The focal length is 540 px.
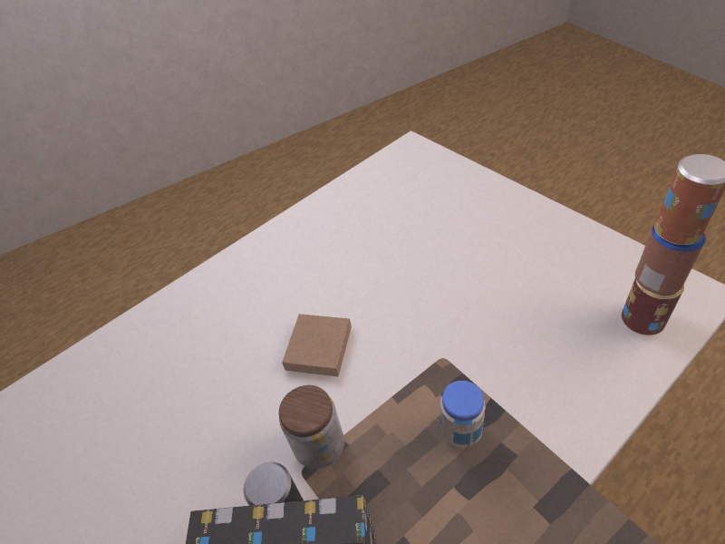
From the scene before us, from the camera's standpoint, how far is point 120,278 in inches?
94.61

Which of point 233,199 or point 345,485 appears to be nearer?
point 345,485

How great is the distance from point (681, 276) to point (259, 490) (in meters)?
0.714

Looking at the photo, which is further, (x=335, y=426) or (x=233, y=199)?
(x=233, y=199)

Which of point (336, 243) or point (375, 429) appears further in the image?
point (336, 243)

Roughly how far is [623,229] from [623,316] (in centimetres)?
145.9

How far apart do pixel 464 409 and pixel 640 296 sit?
37.7 cm

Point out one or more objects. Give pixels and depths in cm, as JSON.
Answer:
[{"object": "jar", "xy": [462, 413], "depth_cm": 78.3}, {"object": "can", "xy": [666, 264], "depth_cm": 82.7}]

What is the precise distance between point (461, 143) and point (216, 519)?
8.063ft

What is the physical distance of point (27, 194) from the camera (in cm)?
250.2

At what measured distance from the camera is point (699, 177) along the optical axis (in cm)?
71.9

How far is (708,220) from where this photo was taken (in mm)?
768

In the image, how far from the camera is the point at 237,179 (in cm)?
280.7

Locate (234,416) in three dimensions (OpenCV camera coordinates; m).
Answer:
(-0.225, 0.254, 0.939)

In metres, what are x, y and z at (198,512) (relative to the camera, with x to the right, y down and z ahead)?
(-0.204, 0.301, 0.669)

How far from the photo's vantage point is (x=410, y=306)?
1060 millimetres

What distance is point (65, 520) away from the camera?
84.7cm

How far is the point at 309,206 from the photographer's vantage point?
130.3 centimetres
